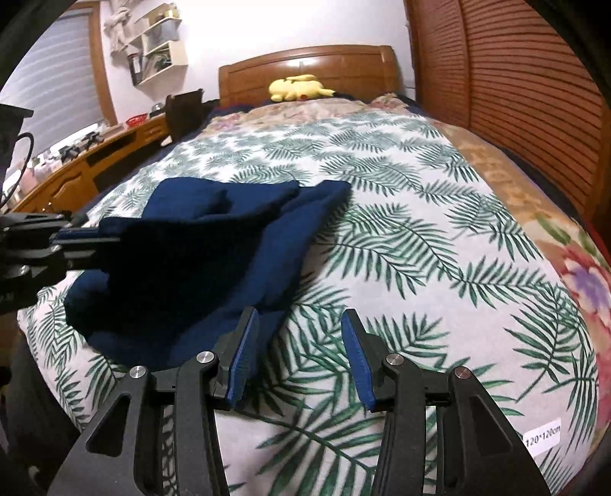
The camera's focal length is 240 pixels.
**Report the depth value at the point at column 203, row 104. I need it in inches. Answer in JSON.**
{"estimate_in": 57.7}

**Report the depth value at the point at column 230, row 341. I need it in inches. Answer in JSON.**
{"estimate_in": 3.5}

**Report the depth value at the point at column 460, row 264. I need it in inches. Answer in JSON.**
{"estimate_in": 7.9}

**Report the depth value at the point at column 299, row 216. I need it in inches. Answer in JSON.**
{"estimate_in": 10.7}

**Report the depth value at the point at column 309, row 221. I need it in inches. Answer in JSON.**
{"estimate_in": 10.3}

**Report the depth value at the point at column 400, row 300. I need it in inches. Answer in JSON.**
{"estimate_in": 7.5}

